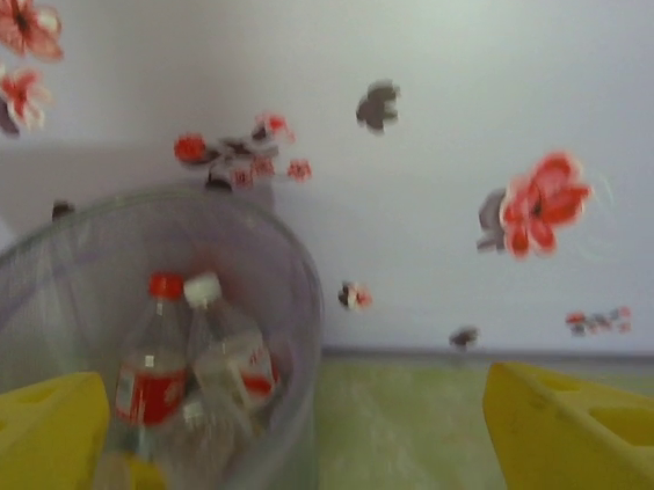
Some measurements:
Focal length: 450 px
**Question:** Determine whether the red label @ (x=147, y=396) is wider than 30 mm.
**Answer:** yes

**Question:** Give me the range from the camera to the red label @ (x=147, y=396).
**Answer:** I'd say 38.5 cm.

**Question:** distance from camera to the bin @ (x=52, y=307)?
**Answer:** It's roughly 37.1 cm from the lens.

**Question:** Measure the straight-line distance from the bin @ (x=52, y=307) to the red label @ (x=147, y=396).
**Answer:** 11.0 cm

